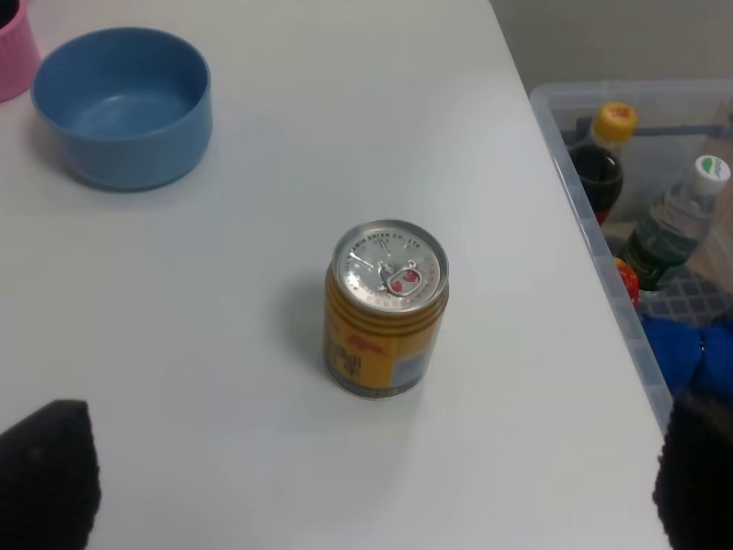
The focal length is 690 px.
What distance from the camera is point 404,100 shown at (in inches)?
21.95

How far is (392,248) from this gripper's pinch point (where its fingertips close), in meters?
0.241

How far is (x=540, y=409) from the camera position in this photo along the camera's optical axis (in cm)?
40.3

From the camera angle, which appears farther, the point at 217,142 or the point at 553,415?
the point at 217,142

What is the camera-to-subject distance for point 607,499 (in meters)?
0.374

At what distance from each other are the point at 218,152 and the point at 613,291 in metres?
0.294

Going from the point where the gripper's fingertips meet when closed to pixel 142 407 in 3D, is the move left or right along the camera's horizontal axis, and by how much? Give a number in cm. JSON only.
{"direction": "left", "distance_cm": 12.8}

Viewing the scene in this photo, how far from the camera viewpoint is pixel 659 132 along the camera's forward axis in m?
0.614

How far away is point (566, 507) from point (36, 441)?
328 millimetres

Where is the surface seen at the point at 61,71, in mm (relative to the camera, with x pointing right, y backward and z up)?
(-205, -472, 141)

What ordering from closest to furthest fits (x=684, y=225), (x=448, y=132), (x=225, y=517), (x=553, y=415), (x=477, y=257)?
(x=225, y=517), (x=553, y=415), (x=477, y=257), (x=448, y=132), (x=684, y=225)

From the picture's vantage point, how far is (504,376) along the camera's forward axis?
414 mm

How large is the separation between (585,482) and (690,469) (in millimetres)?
285

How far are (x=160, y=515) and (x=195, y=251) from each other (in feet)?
0.560

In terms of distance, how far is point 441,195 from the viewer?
0.499m

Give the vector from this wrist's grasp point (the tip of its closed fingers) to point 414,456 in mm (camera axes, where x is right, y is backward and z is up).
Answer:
(23, -262, -67)

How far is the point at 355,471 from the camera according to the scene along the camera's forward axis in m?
0.374

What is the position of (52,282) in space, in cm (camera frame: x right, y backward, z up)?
(-19.4, -43.2, -0.2)

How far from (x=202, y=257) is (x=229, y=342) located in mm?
68

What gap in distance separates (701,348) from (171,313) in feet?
1.600

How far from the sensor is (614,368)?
16.64 inches

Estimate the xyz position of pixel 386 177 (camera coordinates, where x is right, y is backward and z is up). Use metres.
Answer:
(0.017, -0.506, 0.075)

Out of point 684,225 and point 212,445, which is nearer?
point 212,445

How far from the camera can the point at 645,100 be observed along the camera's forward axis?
1.913 ft

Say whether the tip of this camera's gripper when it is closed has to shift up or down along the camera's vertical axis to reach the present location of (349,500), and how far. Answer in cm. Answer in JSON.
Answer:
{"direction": "down", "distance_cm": 8.6}

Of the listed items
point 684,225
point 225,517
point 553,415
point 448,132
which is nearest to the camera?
point 225,517

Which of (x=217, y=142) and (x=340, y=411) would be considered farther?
(x=217, y=142)
